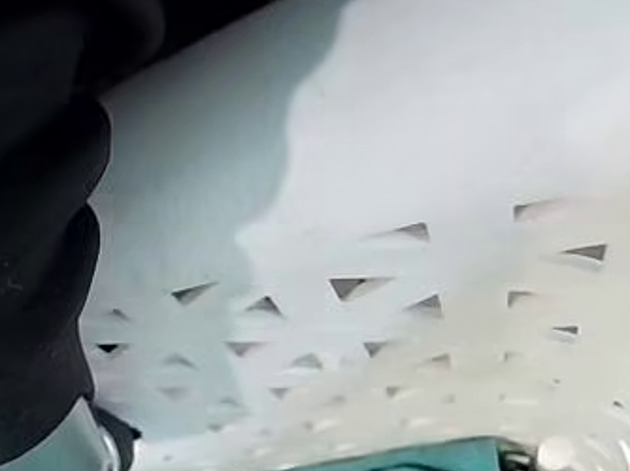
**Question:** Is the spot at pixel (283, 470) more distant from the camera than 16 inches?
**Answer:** No

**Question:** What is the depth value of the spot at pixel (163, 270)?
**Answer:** 8.1 centimeters

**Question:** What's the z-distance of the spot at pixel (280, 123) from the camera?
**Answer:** 7.2 centimeters

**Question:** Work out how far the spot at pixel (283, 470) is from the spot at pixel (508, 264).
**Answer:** 10.4 centimeters

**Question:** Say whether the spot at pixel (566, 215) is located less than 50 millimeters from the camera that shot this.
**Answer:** No

